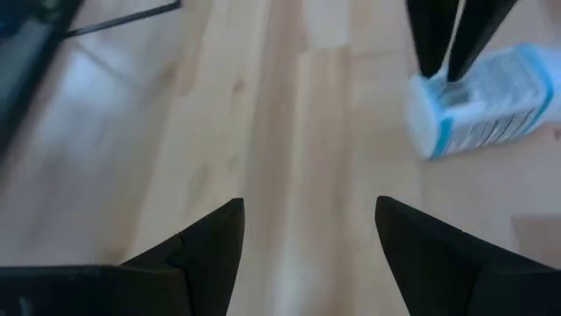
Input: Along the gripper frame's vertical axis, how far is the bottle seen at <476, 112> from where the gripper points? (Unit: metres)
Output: Shift 0.030 m up.
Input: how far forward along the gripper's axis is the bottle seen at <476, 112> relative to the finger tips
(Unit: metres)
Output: Roughly 0.043 m.
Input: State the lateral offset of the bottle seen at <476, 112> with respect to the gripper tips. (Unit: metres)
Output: 0.086 m to the right or so.
